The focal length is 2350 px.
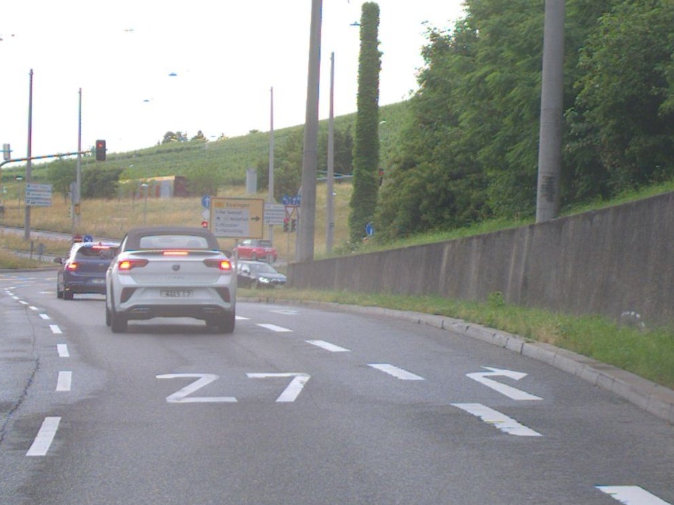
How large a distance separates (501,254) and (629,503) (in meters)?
29.0

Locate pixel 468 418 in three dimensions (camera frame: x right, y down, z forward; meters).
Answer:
(0.99, 1.25, 17.73)

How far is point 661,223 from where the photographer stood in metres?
28.6

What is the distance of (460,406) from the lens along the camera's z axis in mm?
18971

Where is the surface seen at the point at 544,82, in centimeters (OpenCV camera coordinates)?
(350, -284, 3945)

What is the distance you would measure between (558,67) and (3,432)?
996 inches

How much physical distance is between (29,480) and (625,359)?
34.3ft

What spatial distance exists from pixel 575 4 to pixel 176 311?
870cm

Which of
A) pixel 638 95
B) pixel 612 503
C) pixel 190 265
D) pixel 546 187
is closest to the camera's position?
pixel 612 503

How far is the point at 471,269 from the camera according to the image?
1754 inches

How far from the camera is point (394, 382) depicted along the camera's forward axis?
21769 millimetres

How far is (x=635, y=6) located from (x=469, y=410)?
21.3 meters

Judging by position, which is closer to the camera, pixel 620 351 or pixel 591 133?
pixel 620 351

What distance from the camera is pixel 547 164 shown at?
137 ft

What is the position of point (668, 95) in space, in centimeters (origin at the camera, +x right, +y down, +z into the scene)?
(499, -235, 3533)

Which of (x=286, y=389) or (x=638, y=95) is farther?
(x=638, y=95)

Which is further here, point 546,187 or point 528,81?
point 546,187

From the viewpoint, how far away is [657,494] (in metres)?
12.9

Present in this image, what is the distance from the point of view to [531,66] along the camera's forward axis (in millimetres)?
41247

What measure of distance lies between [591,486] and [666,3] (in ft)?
75.2

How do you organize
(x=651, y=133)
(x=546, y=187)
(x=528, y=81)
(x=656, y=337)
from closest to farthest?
(x=656, y=337)
(x=651, y=133)
(x=528, y=81)
(x=546, y=187)

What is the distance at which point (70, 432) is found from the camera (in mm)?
16734

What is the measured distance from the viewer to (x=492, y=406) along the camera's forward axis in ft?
62.1
